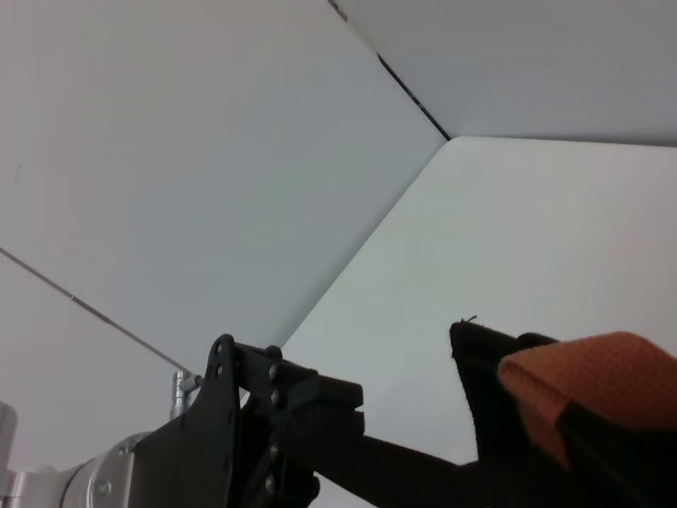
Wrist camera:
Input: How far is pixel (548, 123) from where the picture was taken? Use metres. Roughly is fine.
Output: 0.58
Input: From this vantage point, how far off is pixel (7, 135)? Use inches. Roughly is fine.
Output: 22
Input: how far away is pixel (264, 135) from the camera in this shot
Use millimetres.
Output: 661
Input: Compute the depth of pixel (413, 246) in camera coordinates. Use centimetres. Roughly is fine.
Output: 63
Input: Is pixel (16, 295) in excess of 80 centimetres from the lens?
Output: no
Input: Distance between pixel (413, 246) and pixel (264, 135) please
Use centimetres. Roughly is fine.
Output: 19
